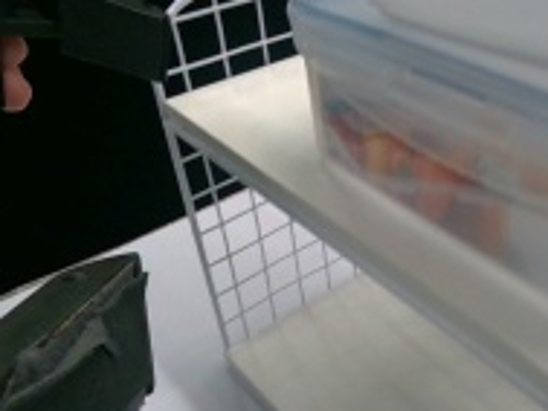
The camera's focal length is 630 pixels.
**Which of the spot at (108, 357) or the spot at (302, 36) is the shorter distance from the camera?**
It's the spot at (108, 357).

**Which of the spot at (47, 172) or the spot at (529, 366) is the shorter distance from the camera?**
It's the spot at (529, 366).

**Which of the spot at (317, 337) or the spot at (520, 50) is the shorter distance from the camera?**
It's the spot at (520, 50).

**Tell me if the spot at (482, 44) is beyond 40 cm from the camera. True or false?**
False.

